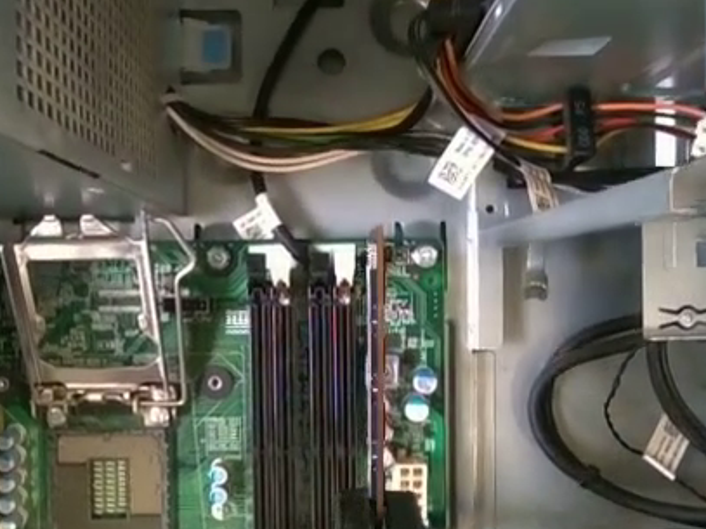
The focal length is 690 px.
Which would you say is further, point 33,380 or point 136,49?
point 33,380

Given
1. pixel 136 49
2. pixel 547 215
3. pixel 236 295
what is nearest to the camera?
pixel 547 215

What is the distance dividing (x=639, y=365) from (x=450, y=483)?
0.082 metres

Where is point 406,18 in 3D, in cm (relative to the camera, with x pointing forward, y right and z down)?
(25.2, 1.9, -8.9)

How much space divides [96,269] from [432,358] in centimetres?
12.1

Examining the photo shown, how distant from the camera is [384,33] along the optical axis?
0.252m

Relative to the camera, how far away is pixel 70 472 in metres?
0.231

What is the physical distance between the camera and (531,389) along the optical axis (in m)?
0.249

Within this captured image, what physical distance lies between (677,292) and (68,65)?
0.170 meters

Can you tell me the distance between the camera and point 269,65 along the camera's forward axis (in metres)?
0.249

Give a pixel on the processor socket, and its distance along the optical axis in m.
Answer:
[106, 483], 0.232 m

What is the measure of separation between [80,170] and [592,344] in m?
0.181

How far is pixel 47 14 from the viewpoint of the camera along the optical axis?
0.127 meters

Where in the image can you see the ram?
(380, 380)

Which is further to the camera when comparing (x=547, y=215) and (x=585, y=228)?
(x=547, y=215)

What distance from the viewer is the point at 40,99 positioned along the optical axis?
123 millimetres

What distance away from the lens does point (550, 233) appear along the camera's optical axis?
6.40 inches

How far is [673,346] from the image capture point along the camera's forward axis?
251mm

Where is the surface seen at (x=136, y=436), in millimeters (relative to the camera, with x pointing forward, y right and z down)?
(233, -75, 60)
